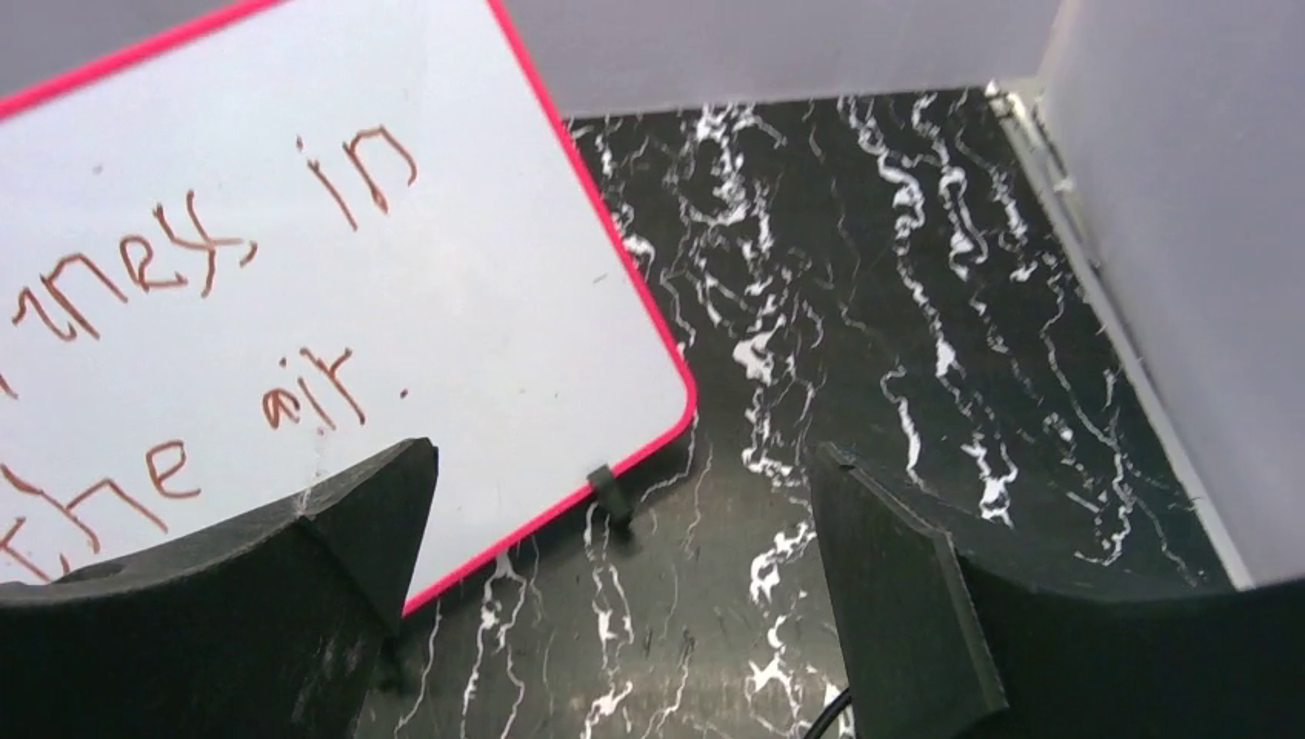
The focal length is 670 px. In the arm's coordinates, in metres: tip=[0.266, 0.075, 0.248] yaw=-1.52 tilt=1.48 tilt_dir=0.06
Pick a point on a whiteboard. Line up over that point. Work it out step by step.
Whiteboard: at (319, 276)
Going straight down, the gripper lands at: (682, 672)
Error right in the image: about -0.148 m
Error up in the image: about 0.138 m
Image right, in the arm's axes = (cos(yaw), sin(yaw)) = (cos(-1.52), sin(-1.52)) = (0.051, -0.999)
Image up, in the arm's axes = (-sin(yaw), cos(yaw)) = (0.999, 0.051)
Move = error right * image right + error up * image up = -0.148 * (0.051, -0.999) + 0.138 * (0.999, 0.051) = (0.130, 0.155) m
Goal = tip + move = (0.266, 0.075) + (0.130, 0.155) = (0.396, 0.230) m
Distance to move = sqrt(0.130^2 + 0.155^2) = 0.202 m
Lined up already (within 0.02 m)? 0.202 >= 0.02, so no
